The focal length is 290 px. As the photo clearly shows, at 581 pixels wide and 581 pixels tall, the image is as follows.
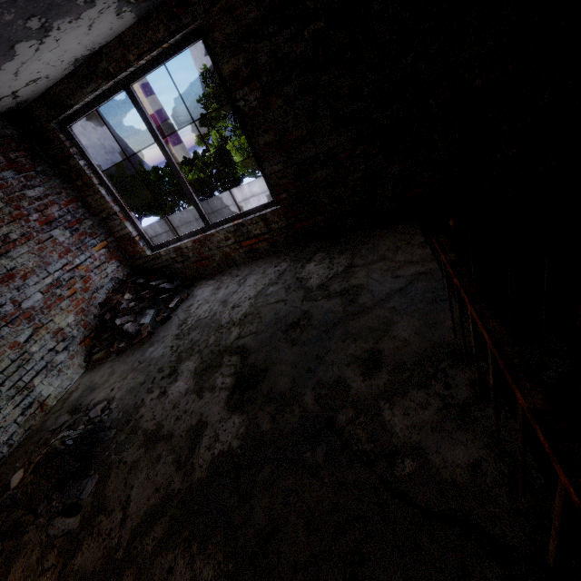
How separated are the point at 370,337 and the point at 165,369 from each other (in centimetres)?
232

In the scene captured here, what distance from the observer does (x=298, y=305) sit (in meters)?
3.27

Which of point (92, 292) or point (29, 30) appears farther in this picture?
point (92, 292)

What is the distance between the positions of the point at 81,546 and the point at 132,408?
115 cm

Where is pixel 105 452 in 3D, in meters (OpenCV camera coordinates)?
(-1.65, 1.45, 2.60)

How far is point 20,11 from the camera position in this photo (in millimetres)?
2312

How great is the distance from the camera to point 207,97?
61.5 ft

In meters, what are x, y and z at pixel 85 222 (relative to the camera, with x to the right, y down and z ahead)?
(-3.27, -1.08, 4.64)

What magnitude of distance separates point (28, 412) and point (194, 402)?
7.76 ft

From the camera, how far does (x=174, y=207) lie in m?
27.2

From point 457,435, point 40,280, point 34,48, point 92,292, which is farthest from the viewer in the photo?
point 92,292

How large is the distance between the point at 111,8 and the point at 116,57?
748 millimetres

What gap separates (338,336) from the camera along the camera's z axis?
8.57ft

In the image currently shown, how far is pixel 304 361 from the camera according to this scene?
8.28ft

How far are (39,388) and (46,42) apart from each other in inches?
149

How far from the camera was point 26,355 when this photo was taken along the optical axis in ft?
11.6

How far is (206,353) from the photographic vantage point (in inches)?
127

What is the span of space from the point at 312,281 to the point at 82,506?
9.49 ft

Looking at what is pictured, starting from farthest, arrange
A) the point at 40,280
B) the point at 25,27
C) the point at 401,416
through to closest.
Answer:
the point at 40,280 → the point at 25,27 → the point at 401,416

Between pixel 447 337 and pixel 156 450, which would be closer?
pixel 447 337

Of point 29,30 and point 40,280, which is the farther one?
point 40,280

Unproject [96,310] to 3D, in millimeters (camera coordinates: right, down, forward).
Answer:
(-2976, 300, 4461)

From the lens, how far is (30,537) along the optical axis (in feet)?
7.17
